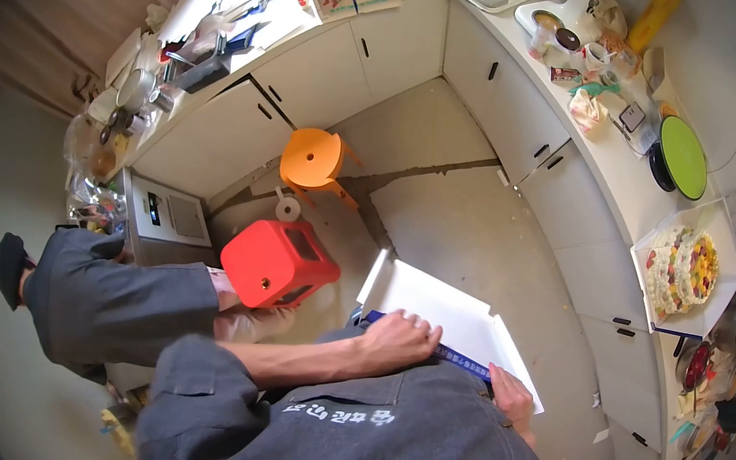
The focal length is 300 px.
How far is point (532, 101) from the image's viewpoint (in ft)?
2.81

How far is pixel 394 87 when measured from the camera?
1.48 meters

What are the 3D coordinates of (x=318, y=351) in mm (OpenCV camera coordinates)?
(-63, 153, 347)

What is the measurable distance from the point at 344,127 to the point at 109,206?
1327mm

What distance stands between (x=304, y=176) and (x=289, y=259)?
336 millimetres

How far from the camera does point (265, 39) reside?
34.47 inches

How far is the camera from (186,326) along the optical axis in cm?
72.1

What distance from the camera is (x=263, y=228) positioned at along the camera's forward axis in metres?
1.08

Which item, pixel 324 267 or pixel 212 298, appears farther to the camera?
pixel 324 267

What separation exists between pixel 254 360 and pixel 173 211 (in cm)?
126.7

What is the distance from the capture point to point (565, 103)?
702mm

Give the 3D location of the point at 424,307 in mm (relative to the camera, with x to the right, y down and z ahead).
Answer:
(129, 179, 656)

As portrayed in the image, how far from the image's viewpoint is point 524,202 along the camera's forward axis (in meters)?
1.44

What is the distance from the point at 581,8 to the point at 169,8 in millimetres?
1844

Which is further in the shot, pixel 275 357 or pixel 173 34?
pixel 173 34

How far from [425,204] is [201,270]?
44.12 inches

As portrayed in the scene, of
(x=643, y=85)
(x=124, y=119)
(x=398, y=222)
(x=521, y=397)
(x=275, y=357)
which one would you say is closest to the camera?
(x=275, y=357)

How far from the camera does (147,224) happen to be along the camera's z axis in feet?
3.39

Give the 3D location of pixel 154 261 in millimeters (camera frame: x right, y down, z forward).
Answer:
(-934, 155, 1044)

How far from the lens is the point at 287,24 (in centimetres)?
89.3

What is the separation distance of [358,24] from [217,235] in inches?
57.33

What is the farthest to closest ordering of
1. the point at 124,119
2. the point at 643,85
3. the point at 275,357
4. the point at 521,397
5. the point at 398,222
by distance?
the point at 398,222
the point at 124,119
the point at 643,85
the point at 521,397
the point at 275,357

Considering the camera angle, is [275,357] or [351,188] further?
[351,188]
